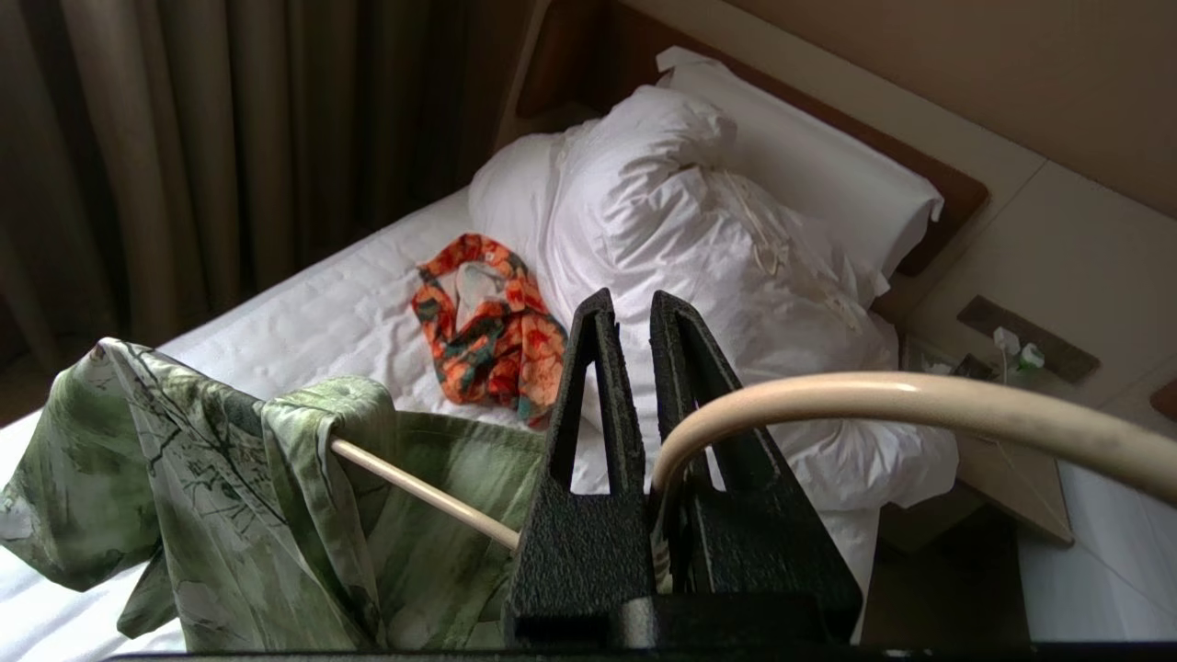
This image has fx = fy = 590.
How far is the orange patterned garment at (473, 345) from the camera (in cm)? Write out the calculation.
Real span: about 22.8 cm
Endpoints: (435, 368), (544, 304)
Span in pixels = sqrt((544 - 435)^2 + (368 - 304)^2) = 126 px
Distance from the camera = focal length * real span / span in pixels = 590 * 22.8 / 126 = 106.8 cm
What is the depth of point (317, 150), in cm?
179.1
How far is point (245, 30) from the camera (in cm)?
144.2
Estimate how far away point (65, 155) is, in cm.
143.0
